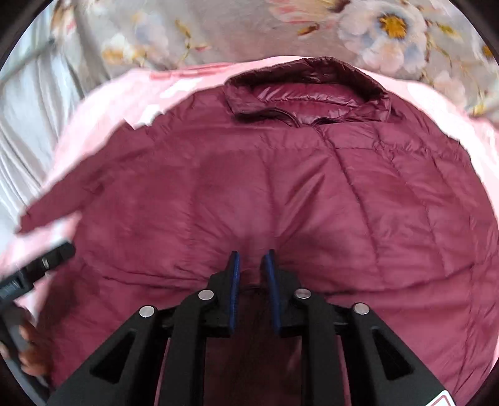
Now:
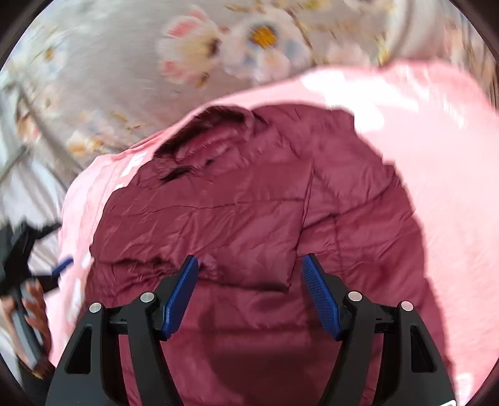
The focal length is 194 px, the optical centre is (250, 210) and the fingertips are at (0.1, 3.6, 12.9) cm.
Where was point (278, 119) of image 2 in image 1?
[409, 117]
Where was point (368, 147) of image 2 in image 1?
[490, 204]
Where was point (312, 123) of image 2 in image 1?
[442, 143]
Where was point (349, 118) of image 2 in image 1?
[468, 157]
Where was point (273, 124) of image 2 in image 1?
[404, 119]
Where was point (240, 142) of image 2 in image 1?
[369, 119]
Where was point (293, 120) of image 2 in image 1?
[422, 128]
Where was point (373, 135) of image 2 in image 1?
[489, 190]
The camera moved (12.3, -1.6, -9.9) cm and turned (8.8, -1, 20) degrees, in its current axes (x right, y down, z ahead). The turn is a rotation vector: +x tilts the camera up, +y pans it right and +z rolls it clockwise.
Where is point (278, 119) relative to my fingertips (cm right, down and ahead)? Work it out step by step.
In image 1: (409, 117)
Lens distortion: too large to triangulate
Depth by eye ≈ 28.5 cm
Right of the camera ≈ 4.4 cm
Down from the camera ≈ -14.5 cm
Offset = (right, down, depth) − fingertips = (4.4, -14.5, 28.5) − (0.1, 3.6, 12.9) = (4.3, -18.1, 15.6) cm
Between the fingers? no
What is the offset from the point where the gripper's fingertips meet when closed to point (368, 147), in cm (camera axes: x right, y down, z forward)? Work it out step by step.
In image 1: (490, 204)
Lens distortion: too large to triangulate
Depth by eye ≈ 18.0 cm
Right of the camera ≈ 13.2 cm
Down from the camera ≈ -7.0 cm
Offset = (right, down, depth) − fingertips = (13.2, -7.0, 18.0) − (0.1, 3.6, 12.9) = (13.1, -10.6, 5.1) cm
Between the fingers? no
